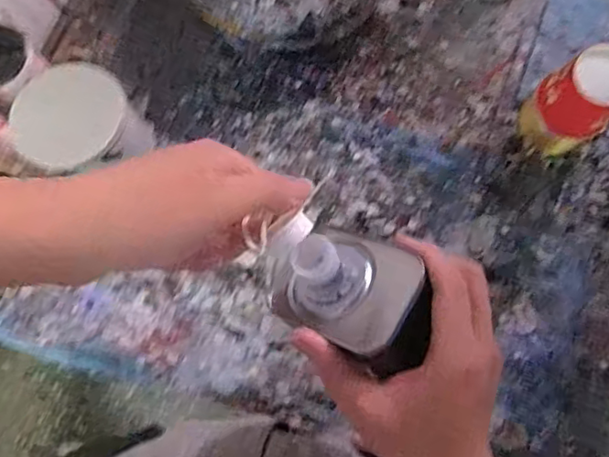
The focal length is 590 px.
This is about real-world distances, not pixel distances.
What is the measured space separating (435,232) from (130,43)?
1.277ft

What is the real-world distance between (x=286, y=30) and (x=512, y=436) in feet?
1.44

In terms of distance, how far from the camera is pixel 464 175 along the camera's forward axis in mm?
579

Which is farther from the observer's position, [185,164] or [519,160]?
[519,160]

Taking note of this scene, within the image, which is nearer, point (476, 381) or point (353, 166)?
point (476, 381)

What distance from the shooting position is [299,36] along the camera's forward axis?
584mm

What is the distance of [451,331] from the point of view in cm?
34.7

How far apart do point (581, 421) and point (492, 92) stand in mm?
330

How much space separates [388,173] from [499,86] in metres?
0.15

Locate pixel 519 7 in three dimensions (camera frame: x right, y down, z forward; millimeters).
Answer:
(235, -242, 600)

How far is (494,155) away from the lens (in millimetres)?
574

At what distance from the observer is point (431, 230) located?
0.58 meters

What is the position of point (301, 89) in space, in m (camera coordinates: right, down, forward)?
(0.000, -0.149, 0.628)

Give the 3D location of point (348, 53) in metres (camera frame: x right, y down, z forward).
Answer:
(0.049, -0.189, 0.626)

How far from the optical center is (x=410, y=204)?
0.59 m

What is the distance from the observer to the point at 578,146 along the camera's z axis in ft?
1.85

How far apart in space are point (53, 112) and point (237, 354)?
276 millimetres

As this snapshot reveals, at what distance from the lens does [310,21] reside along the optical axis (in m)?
0.58

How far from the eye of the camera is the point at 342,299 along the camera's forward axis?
37.4 centimetres

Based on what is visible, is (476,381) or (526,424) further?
(526,424)

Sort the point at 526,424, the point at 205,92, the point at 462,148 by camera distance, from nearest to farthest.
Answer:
the point at 526,424 → the point at 462,148 → the point at 205,92

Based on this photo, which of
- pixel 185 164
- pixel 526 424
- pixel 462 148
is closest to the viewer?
pixel 185 164

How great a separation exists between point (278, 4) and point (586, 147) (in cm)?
34.4
